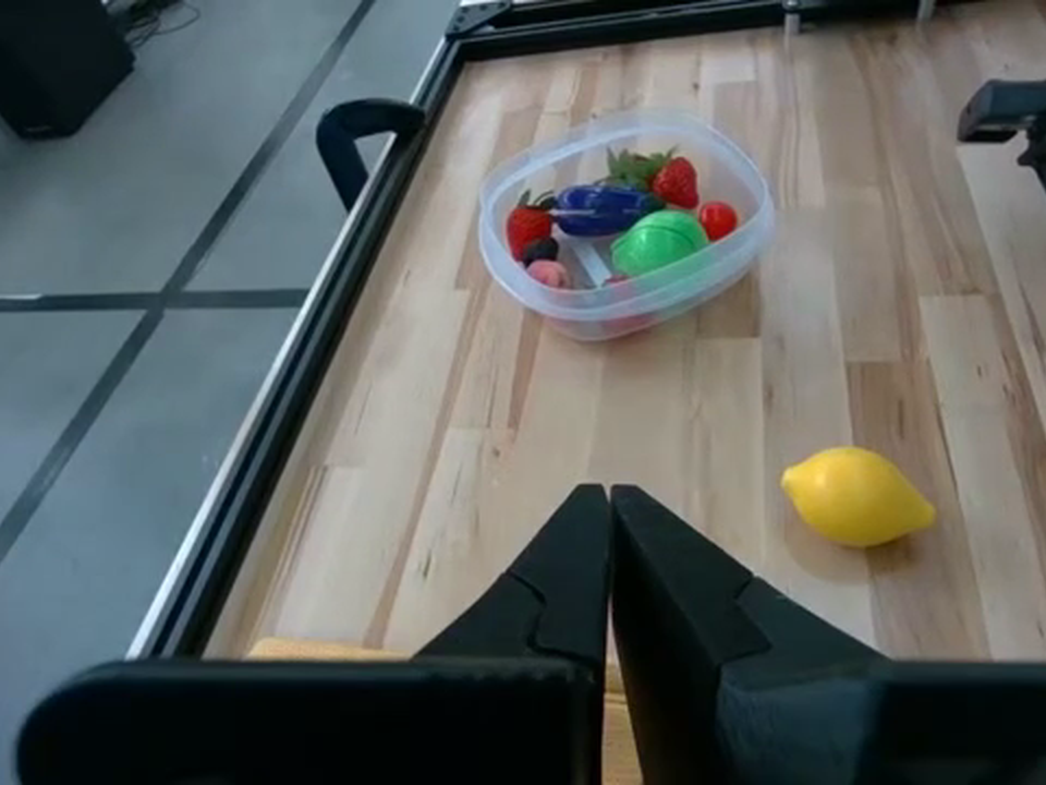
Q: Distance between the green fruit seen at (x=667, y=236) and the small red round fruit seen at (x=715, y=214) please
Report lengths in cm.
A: 5
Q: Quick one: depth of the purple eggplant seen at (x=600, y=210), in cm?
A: 47
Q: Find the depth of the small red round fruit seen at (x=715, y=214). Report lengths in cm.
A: 44
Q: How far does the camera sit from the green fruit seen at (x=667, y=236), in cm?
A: 41
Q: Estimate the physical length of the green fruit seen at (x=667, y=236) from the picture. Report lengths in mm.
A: 54
